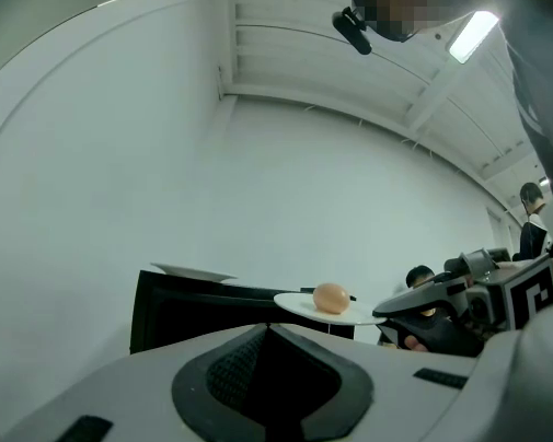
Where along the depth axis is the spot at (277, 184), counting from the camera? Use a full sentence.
The spot at (277, 184) is at a depth of 1.19 meters.
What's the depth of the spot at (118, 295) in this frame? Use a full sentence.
The camera sees the spot at (118, 295) at a depth of 0.44 meters.
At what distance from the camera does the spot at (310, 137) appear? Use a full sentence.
The camera depth at the spot at (310, 137) is 1.40 meters.
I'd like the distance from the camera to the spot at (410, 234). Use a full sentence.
Measured from the camera, the spot at (410, 234) is 1.25 meters away.
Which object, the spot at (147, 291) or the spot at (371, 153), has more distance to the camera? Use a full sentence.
Out of the spot at (147, 291) and the spot at (371, 153), the one further from the camera is the spot at (371, 153).
